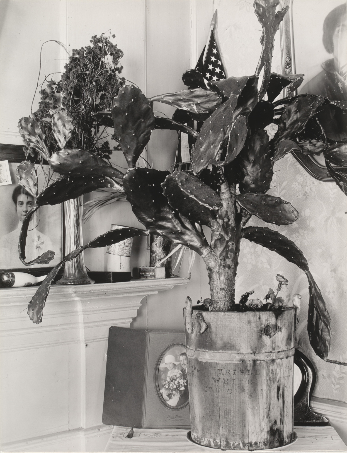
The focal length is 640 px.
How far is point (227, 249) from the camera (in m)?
1.448
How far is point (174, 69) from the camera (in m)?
1.947
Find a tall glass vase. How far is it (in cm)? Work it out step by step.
Pixel: (72, 243)
Edges: (73, 198), (75, 284)
Size in pixels = sqrt((75 - 73)^2 + (284 - 198)^2) = 86 px
Real size ≈ 21.9 cm
Depth = focal length * real size / size in pixels = 640 * 21.9 / 86 = 163.0 cm
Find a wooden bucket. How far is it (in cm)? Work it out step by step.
Pixel: (241, 379)
Edges: (240, 448), (243, 312)
Size in pixels = sqrt((243 - 240)^2 + (448 - 312)^2) = 136 px
Real size ≈ 29.4 cm
Depth = focal length * real size / size in pixels = 640 * 29.4 / 136 = 138.4 cm
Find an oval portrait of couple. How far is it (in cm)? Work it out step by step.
Pixel: (173, 377)
Edges: (172, 345), (173, 408)
Size in pixels = sqrt((173 - 172)^2 + (408 - 345)^2) = 63 px
Real size ≈ 16.6 cm
Depth = focal length * real size / size in pixels = 640 * 16.6 / 63 = 168.6 cm
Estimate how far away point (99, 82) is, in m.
1.612
